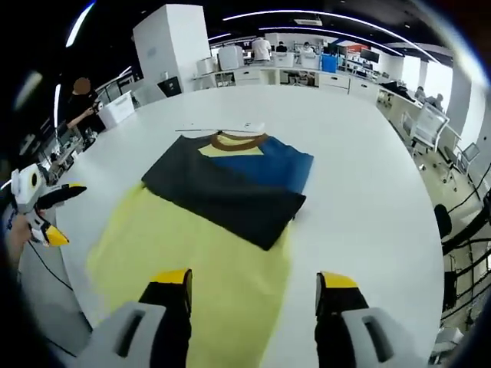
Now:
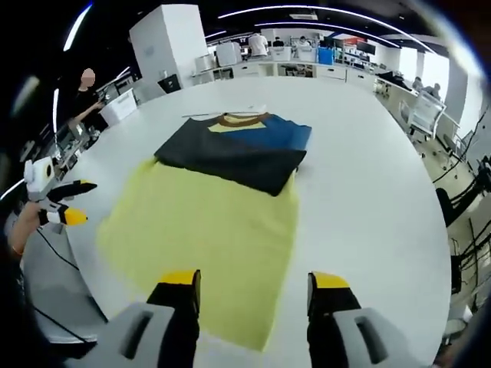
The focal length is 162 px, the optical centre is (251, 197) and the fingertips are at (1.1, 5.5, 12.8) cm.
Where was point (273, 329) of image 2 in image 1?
out of view
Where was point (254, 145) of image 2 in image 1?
[247, 179]
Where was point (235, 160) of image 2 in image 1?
[226, 198]
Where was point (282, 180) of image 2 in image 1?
[276, 234]
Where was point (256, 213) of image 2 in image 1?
[246, 269]
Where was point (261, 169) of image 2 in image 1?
[254, 216]
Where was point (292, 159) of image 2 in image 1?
[289, 207]
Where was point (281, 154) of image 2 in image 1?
[277, 197]
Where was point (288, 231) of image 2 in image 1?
[279, 292]
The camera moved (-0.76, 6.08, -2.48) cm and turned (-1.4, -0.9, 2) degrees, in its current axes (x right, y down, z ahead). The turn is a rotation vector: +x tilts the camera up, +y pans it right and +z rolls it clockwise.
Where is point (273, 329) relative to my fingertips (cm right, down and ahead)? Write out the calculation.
Match in image 1: out of view, so can't triangulate
Depth by eye ≈ 11.6 cm
Right of the camera ≈ 2.0 cm
Down from the camera ≈ 12.7 cm
From the fingertips = (right, down, depth) - fingertips = (2.0, 12.7, 11.6) - (1.1, 5.5, 12.8) = (0.9, 7.2, -1.2) cm
If I closed now, would that point be between the fingertips? no
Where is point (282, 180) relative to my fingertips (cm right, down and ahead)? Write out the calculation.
Match in image 1: (276, 234)
Lens distortion: small
Corrected for the turn = (276, 234) rotated by (1.4, 0.9, -2) degrees = (280, 229)
Parallax in y = 229 - 180 = 49 px
Pixels from centre = 229 - 197 = 32 px
Depth = (focal length × move down - pixels from centre × move ahead) / parallax = (162 × 6.08 - 32 × (-2.48)) / 49 = (984.96 - (-79.36)) / 49 = 1064.32 / 49 = 21.7 cm
Right of the camera = (x - centre x) × depth / focal length = (282 - 251) × 21.7 / 162 = 4.2 cm
Down from the camera = (y - centre y) × depth / focal length = (180 - 197) × 21.7 / 162 = -2.3 cm
From the fingertips = (right, down, depth) - fingertips = (4.2, -2.3, 21.7) - (1.1, 5.5, 12.8) = (3.1, -7.8, 8.9) cm
If I closed now, would that point be between the fingertips? no
